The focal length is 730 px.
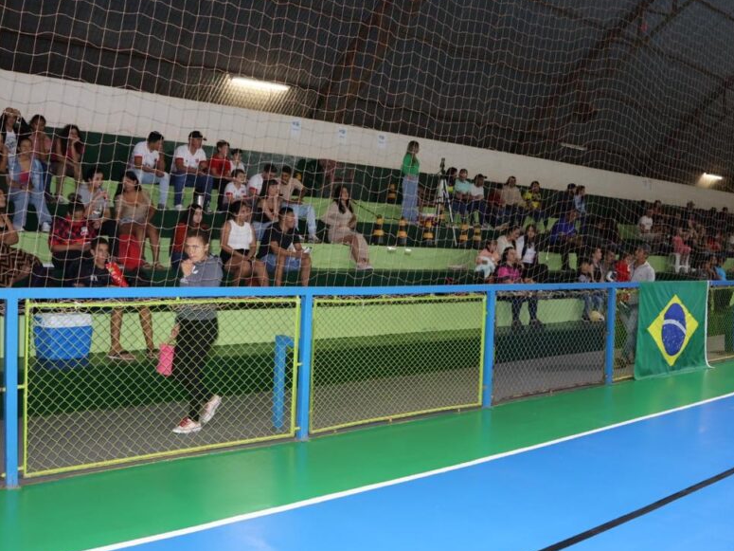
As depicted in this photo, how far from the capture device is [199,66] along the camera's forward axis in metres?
13.2

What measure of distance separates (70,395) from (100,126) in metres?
6.43

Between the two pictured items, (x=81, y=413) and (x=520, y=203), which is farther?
(x=520, y=203)

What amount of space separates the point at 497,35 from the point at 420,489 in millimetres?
12468

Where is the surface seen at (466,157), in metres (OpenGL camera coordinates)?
(2.30, 2.72, -16.88)

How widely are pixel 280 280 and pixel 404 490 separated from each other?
528 centimetres

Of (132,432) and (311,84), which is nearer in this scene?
(132,432)

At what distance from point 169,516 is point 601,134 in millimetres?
17433

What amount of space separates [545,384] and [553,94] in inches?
431

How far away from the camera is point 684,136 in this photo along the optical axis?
21.0 metres

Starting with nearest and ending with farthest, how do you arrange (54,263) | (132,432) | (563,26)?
(132,432)
(54,263)
(563,26)

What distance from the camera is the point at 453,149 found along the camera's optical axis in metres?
16.7

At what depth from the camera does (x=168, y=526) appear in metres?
4.28

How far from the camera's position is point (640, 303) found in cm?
884

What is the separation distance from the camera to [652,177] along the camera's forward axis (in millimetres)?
21657

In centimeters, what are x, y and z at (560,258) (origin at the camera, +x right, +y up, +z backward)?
(391, 35, -1477)

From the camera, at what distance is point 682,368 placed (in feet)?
31.7

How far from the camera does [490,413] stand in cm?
722

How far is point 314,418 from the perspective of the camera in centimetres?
660

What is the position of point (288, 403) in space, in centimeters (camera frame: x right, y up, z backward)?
(-71, -115, -663)

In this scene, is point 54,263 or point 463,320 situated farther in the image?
point 463,320

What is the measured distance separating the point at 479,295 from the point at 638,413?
2.10 metres

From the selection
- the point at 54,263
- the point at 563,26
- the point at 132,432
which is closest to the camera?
the point at 132,432
